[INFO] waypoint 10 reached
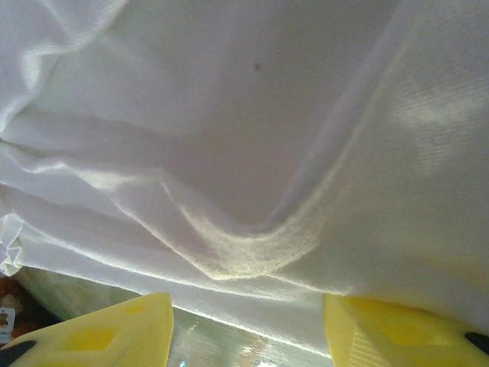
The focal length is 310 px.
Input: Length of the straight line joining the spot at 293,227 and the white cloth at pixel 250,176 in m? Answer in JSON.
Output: {"answer_m": 0.021}
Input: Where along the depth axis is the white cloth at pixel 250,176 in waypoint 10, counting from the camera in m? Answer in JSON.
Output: {"answer_m": 0.096}
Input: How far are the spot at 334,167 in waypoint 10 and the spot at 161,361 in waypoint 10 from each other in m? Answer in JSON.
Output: {"answer_m": 0.070}
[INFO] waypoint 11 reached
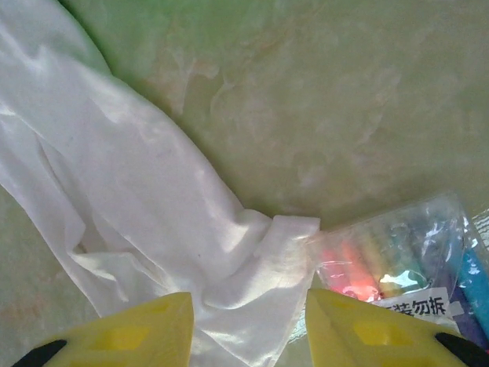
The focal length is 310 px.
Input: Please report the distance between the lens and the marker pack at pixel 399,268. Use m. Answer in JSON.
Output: {"answer_m": 0.192}
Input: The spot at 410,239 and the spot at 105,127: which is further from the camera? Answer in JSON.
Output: {"answer": "spot at 105,127"}
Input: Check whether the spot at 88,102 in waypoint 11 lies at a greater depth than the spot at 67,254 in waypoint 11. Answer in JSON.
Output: {"answer": false}
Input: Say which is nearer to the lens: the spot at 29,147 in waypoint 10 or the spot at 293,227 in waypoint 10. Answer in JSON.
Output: {"answer": "spot at 293,227 in waypoint 10"}
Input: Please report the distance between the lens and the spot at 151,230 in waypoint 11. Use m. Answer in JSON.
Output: {"answer_m": 0.284}
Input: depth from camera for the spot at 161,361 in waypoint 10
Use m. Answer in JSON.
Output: {"answer_m": 0.083}
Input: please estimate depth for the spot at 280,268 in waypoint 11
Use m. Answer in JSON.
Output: {"answer_m": 0.234}
